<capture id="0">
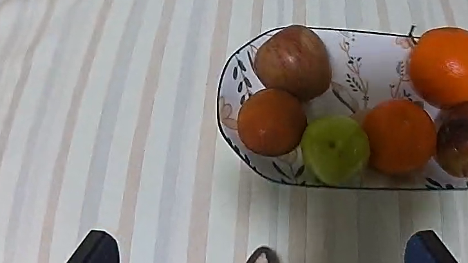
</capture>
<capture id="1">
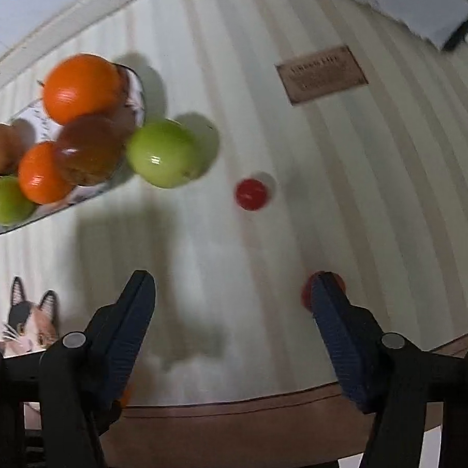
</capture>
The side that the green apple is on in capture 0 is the right.
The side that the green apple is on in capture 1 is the left.
